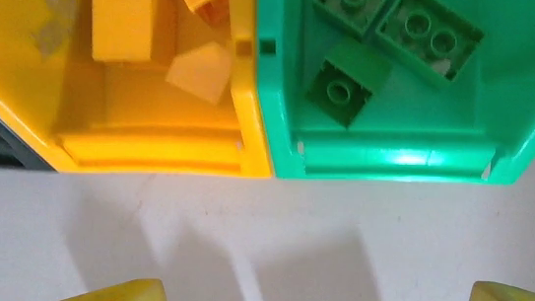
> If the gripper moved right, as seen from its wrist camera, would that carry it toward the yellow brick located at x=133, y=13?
no
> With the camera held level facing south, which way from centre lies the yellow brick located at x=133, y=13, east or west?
east
